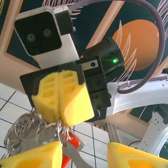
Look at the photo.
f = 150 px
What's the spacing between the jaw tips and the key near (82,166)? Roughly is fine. 2 cm
